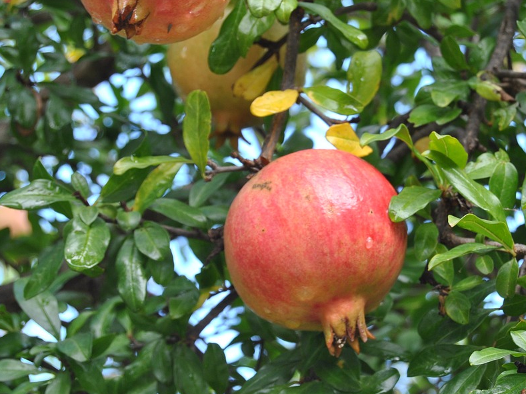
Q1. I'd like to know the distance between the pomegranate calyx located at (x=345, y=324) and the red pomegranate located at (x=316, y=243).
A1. 50 millimeters

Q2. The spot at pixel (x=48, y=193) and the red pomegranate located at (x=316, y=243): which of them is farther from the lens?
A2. the spot at pixel (x=48, y=193)

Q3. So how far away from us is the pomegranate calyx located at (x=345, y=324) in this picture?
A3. 629 millimeters

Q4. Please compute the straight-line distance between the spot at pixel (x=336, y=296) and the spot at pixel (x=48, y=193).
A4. 194 millimeters

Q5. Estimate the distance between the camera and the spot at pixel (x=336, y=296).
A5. 623 millimeters

